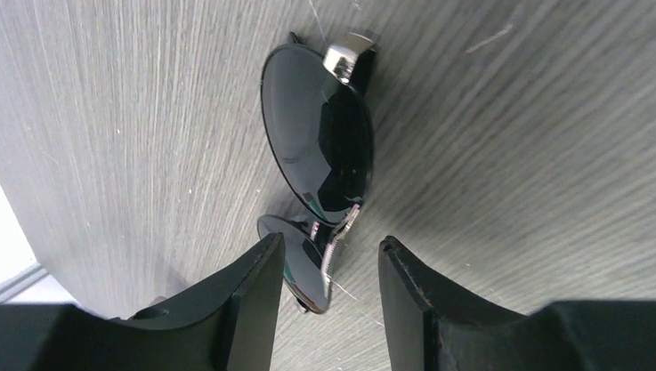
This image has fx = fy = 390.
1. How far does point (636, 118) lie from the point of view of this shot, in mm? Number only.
88
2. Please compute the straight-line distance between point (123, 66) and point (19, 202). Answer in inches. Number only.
19.2
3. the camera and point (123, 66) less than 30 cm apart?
yes
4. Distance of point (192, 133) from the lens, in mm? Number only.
198
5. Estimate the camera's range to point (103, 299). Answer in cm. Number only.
59.3
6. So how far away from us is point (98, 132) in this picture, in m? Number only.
0.265
